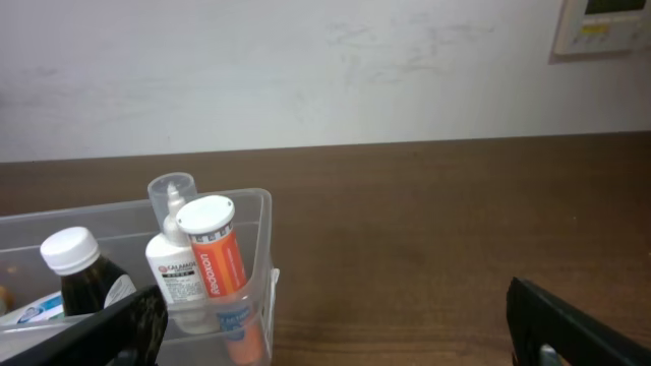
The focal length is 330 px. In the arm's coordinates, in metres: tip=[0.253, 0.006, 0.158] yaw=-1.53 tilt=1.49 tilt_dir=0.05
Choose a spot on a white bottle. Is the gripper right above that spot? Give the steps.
White bottle: pixel (168, 252)
Spot straight below the gripper: below the image
Offset right in the image ≈ -0.115 m
Offset up in the image ≈ 0.113 m
Image right, in the arm's axes = (cos(yaw), sin(yaw)) = (cos(-1.53), sin(-1.53)) = (0.041, -0.999)
Image up, in the arm's axes = (-sin(yaw), cos(yaw)) = (0.999, 0.041)
Move = offset right · image right + offset up · image up = -0.115 · (0.041, -0.999) + 0.113 · (0.999, 0.041) = (0.108, 0.120) m
Target = tip + move = (0.253, 0.006) + (0.108, 0.120) = (0.361, 0.126) m
Length of the move = √(0.108² + 0.120²) = 0.161 m
Lined up (within 0.02 m)? 0.161 ≥ 0.02, so no
